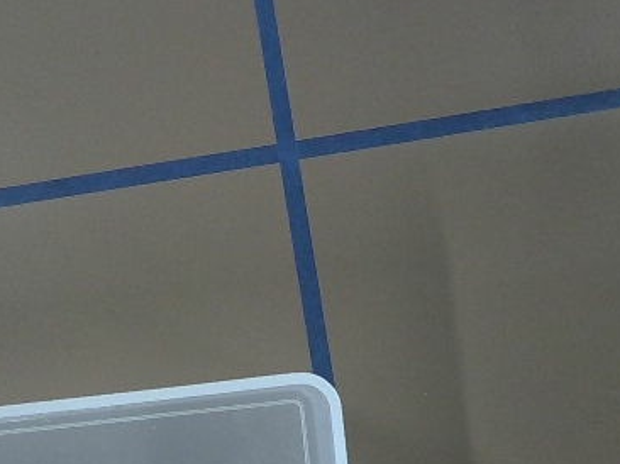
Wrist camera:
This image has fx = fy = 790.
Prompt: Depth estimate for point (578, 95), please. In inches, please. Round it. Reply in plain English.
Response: From where the picture was taken, point (578, 95) is about 16 inches away.

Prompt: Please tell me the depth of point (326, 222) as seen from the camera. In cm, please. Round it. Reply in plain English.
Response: The distance from the camera to point (326, 222) is 40 centimeters.

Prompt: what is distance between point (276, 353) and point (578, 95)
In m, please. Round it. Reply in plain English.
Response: The actual distance between point (276, 353) and point (578, 95) is close to 0.20 meters.

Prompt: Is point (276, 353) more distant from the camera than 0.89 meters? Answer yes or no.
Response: No.

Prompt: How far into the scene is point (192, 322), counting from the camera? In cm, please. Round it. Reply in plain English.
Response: Seen from the camera, point (192, 322) lies at a depth of 39 centimeters.

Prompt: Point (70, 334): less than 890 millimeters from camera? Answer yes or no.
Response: Yes.

